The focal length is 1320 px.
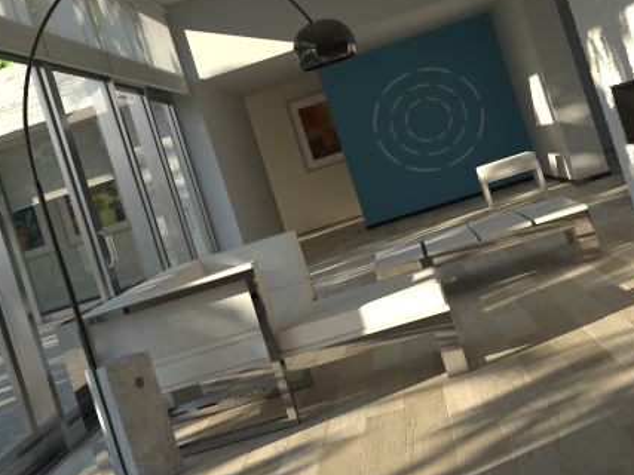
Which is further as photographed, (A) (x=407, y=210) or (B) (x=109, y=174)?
(A) (x=407, y=210)

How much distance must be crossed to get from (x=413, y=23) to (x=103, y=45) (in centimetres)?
593

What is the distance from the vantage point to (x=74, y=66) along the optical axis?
28.3ft

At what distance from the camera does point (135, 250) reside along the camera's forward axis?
30.0ft

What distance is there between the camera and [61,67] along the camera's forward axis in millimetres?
8545

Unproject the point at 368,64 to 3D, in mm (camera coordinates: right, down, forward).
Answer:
(660, -2226, 17014)

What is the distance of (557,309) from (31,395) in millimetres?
2474

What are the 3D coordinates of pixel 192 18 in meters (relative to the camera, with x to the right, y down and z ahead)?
(-1.30, -2.30, 13.67)

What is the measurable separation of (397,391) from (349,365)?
103cm

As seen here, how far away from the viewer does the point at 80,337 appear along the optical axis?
5.25 meters

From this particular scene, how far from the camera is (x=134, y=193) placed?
9.69 metres

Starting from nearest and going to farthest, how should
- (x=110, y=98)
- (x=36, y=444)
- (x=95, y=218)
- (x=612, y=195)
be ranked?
(x=36, y=444) < (x=95, y=218) < (x=110, y=98) < (x=612, y=195)

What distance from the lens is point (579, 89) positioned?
44.3ft

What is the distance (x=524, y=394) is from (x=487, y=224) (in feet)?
12.0

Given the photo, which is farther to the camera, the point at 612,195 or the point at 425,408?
the point at 612,195

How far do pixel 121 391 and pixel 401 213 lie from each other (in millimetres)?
12465

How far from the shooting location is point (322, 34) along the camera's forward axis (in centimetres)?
571

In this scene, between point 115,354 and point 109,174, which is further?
point 109,174

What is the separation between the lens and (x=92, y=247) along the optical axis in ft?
26.1

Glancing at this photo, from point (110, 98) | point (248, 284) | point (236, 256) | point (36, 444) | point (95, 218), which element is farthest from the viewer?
point (110, 98)

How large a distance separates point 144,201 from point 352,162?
7469 millimetres

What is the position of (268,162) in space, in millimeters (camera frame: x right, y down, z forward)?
(-787, -1199, 21029)

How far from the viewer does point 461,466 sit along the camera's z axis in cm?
385
